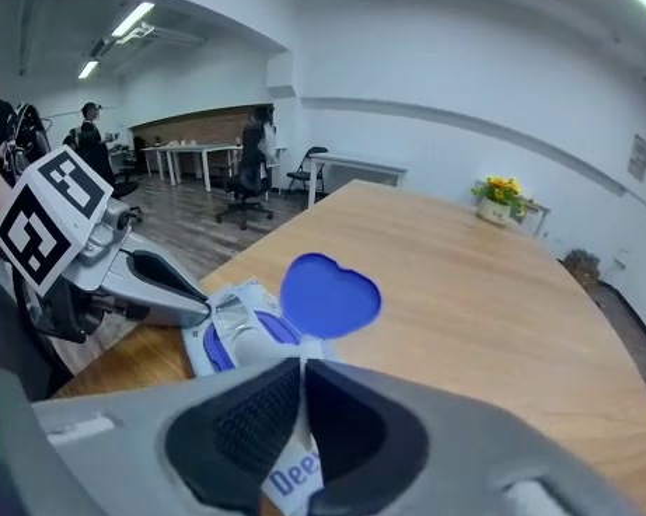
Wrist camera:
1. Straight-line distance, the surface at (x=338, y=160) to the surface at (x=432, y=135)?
approx 1.40 m
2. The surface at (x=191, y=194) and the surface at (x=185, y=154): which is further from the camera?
The surface at (x=185, y=154) is deeper.
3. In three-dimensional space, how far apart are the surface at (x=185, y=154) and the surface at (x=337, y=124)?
About 3.38 m, straight-line.
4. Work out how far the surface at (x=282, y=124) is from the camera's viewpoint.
I'd estimate 2.70 m.
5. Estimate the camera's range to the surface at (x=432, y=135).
Its depth is about 2.28 m.
